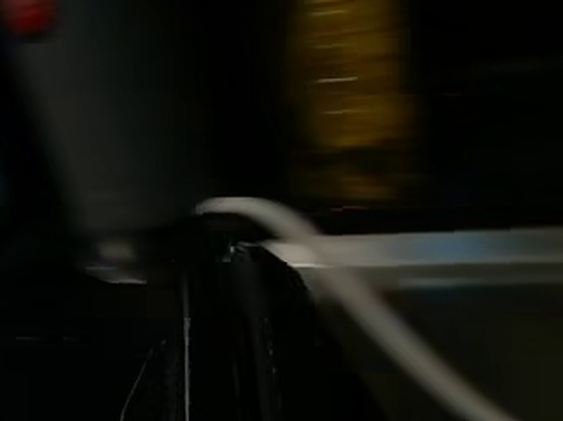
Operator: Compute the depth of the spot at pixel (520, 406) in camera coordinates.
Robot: Approx. 0.405 m.
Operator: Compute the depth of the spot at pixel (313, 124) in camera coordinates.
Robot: Approx. 0.448 m.
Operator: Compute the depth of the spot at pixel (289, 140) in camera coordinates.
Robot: Approx. 0.460 m.
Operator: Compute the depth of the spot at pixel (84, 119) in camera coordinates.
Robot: Approx. 0.418 m.
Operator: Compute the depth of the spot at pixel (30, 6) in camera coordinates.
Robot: Approx. 0.389 m.
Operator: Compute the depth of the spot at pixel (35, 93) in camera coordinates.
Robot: Approx. 0.422 m.
